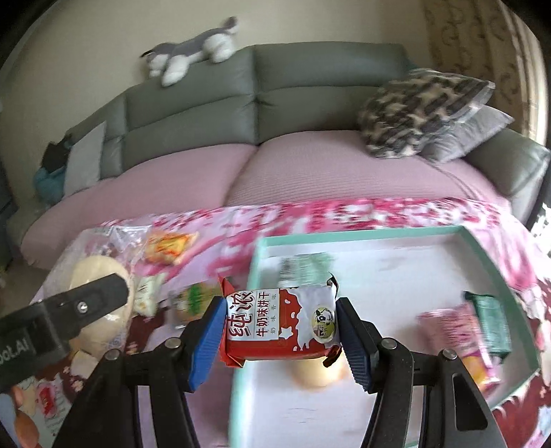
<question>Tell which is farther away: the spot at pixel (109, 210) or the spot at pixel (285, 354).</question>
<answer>It would be the spot at pixel (109, 210).</answer>
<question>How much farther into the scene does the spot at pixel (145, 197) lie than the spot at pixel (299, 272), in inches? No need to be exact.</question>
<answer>by 13 inches</answer>
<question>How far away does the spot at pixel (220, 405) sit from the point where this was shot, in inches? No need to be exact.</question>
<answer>5 inches from the camera.</answer>
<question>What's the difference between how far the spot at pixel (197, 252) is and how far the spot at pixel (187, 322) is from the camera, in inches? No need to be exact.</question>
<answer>The spot at pixel (197, 252) sits 4 inches further back.</answer>
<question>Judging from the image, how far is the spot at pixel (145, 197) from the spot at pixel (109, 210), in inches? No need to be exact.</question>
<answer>Around 6 inches.</answer>
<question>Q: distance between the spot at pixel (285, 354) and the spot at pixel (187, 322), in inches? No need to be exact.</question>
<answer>6 inches</answer>
